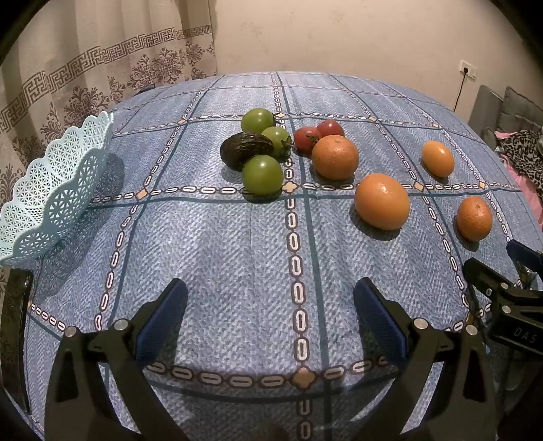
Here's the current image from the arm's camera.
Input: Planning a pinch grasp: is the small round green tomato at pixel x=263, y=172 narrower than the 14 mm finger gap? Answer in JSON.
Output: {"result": false}
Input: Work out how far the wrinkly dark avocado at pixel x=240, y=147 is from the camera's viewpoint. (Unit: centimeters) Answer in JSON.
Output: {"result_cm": 14.5}
